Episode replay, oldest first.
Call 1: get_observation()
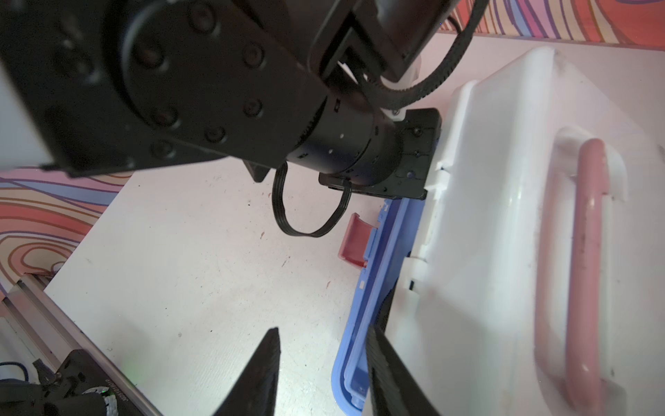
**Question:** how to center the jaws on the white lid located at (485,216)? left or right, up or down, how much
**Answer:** Correction is 8.2cm right and 3.4cm up.

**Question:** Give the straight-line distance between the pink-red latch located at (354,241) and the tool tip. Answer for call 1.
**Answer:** 14.7cm from the fingertips.

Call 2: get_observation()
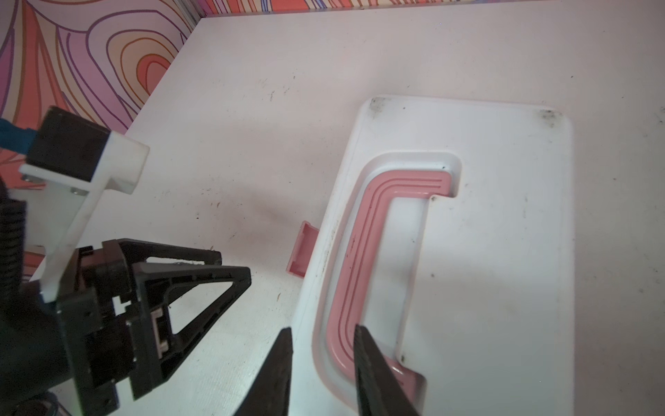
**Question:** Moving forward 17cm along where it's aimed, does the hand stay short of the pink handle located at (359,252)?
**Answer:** no

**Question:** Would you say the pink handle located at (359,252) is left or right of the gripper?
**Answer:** I'd say right.

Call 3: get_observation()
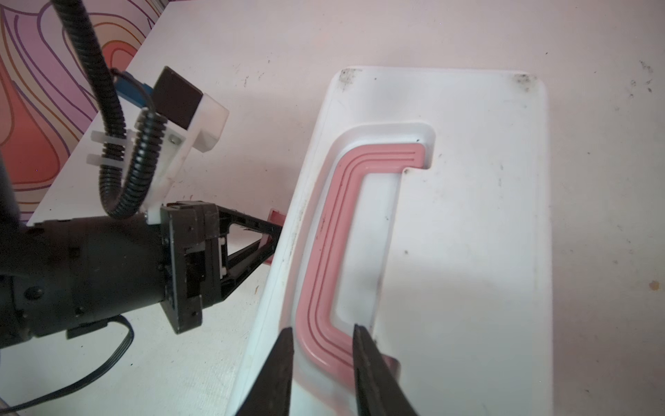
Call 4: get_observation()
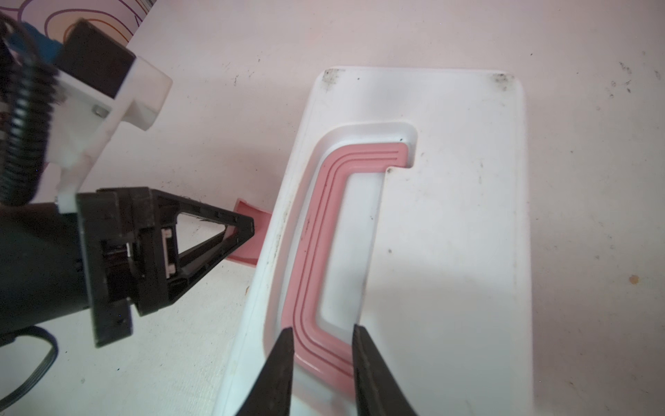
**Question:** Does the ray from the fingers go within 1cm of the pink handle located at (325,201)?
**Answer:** no

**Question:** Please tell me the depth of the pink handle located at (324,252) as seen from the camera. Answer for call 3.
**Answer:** Depth: 14.2cm.

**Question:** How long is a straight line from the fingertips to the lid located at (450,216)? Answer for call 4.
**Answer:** I estimate 9.1cm.

